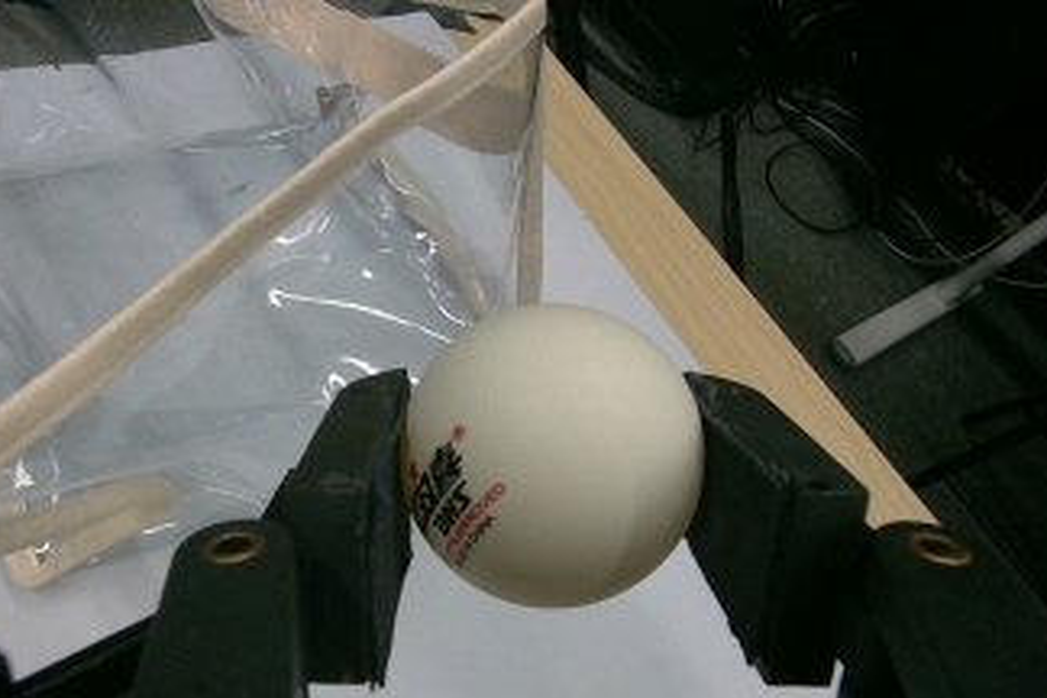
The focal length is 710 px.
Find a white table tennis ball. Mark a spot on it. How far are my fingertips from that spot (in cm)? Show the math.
Where the fingertips would meet: at (542, 427), depth ≈ 11.2 cm
White table tennis ball: at (550, 466), depth ≈ 8.0 cm
Forward = object depth − fingertip depth = 8.0 − 11.2 = -3.2 cm
Right of the fingertips ≈ -0.2 cm
Down from the fingertips ≈ 0.3 cm
Total distance = √(forward² + right² + down²) = √((-3.2)² + (-0.2)² + 0.3²) = 3.2 cm
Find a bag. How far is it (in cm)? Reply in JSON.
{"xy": [172, 211], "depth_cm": 36.6}
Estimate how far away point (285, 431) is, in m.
0.33
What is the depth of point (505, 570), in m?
0.08
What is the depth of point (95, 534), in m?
0.26
